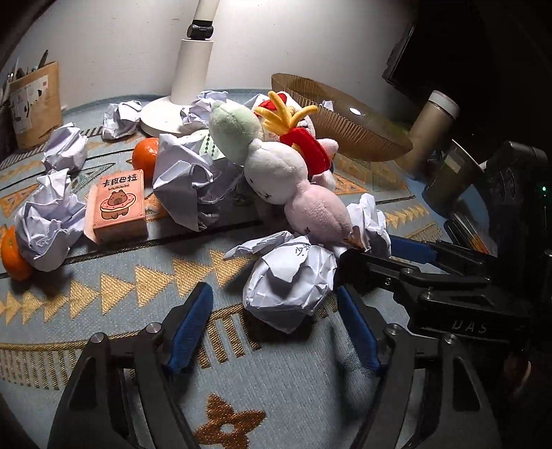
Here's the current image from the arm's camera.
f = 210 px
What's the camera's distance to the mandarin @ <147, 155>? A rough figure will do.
0.14 meters
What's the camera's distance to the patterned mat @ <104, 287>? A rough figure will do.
0.10 meters
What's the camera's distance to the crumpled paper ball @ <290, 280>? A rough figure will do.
0.09 meters
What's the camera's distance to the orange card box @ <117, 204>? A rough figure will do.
0.12 meters
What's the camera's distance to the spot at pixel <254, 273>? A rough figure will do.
0.10 meters
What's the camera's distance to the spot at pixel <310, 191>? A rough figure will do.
0.11 meters
